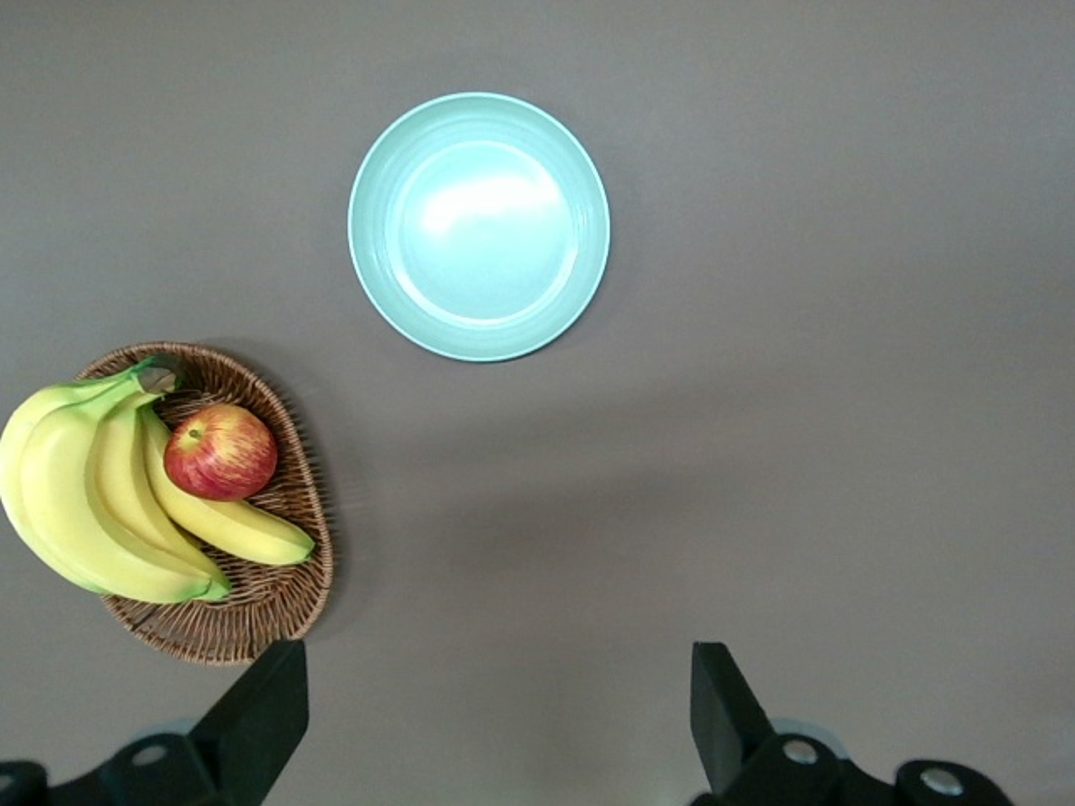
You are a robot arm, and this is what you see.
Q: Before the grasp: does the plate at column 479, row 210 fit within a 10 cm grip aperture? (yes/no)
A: No.
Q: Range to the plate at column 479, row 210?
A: 19.9 in.
